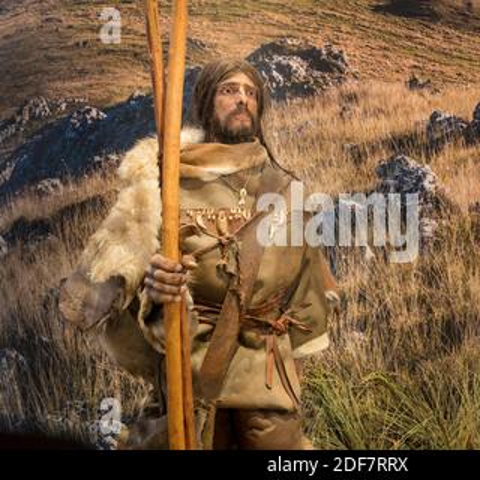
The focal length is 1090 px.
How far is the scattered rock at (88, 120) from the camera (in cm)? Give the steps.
Opposite edges: (65, 134), (106, 113)
Real size ≈ 19.0 cm
Size in pixels = √((106 - 65)² + (134 - 113)²) = 46 px
Depth = focal length × real size / size in pixels = 1090 × 19.0 / 46 = 450.2 cm
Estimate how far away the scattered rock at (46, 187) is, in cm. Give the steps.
Opposite edges: (34, 187), (62, 186)
Real size ≈ 11.7 cm
Size in pixels = √((62 - 34)² + (187 - 186)²) = 28 px
Depth = focal length × real size / size in pixels = 1090 × 11.7 / 28 = 455.5 cm
